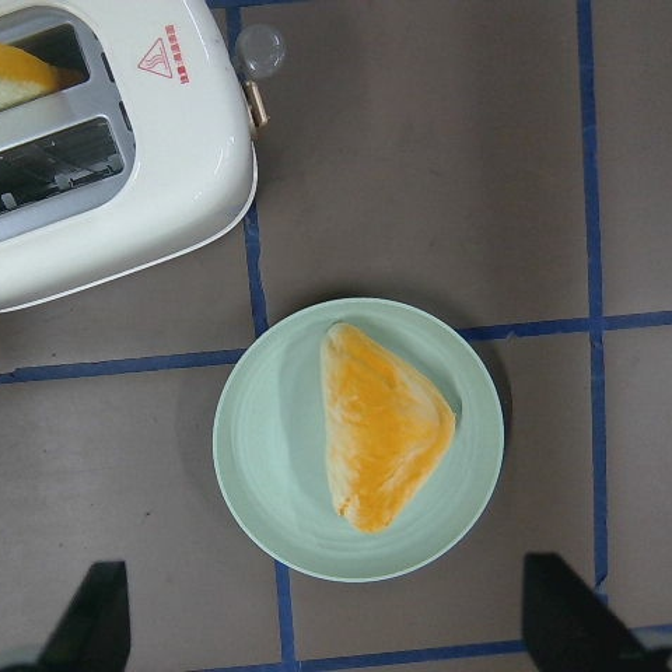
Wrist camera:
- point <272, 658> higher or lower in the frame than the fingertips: lower
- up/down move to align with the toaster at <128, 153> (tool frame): up by 12.8 cm
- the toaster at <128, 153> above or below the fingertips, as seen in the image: above
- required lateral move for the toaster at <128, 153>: left
